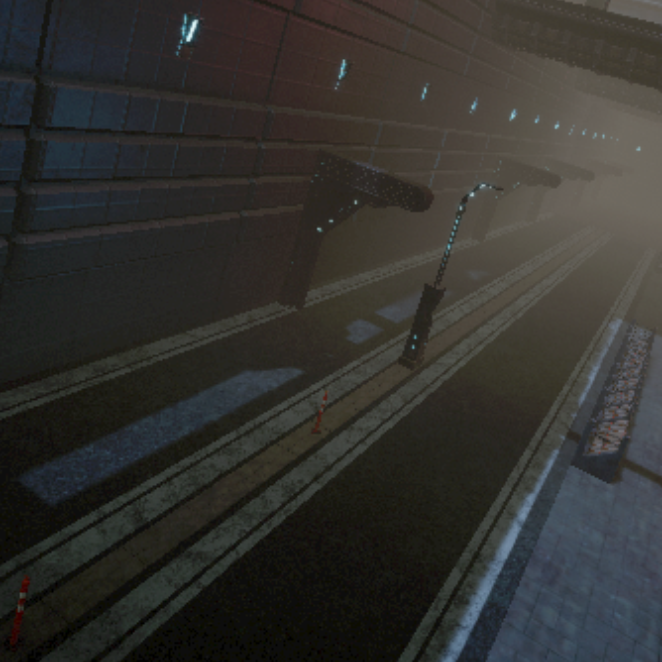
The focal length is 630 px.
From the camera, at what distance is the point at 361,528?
1213cm

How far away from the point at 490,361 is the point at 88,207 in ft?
41.4

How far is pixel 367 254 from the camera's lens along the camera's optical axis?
24.6 metres

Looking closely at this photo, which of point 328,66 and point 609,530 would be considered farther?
point 328,66

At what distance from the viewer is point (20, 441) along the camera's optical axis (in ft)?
40.1

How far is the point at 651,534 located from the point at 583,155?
49.0m

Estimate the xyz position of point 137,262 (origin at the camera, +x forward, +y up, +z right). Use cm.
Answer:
(1468, 163, -415)

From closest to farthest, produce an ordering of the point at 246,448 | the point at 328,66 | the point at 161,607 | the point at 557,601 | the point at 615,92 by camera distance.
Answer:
the point at 161,607 < the point at 557,601 < the point at 246,448 < the point at 328,66 < the point at 615,92

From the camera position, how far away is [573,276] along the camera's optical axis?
3294cm

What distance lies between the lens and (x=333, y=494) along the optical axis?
12.8 metres

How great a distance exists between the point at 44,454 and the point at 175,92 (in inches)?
287

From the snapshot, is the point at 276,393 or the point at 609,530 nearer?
the point at 609,530

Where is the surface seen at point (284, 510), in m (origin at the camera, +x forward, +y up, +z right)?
(12.11, -3.00, -0.70)

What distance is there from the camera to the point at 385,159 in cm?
2178

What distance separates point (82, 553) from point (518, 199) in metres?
36.9

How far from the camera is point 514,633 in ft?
35.3

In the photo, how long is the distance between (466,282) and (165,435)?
1687 centimetres

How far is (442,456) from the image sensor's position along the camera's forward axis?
48.2 ft

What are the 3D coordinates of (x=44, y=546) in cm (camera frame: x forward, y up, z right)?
(1043, -289, -393)

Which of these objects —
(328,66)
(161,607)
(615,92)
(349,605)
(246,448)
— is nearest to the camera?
(161,607)

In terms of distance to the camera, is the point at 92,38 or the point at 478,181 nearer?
the point at 92,38

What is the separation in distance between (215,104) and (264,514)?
27.7ft

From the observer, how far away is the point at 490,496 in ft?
45.3
